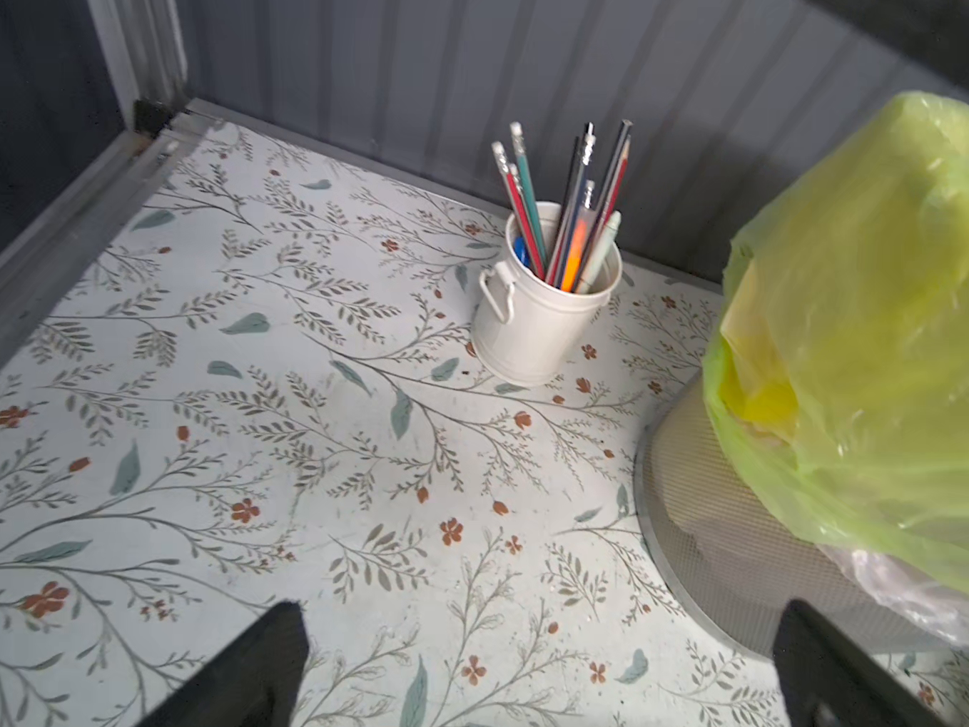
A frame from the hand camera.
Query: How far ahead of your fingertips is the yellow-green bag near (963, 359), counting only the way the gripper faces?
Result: It's 8.3 cm.
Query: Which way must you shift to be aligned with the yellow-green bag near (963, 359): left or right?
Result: Looks like right.
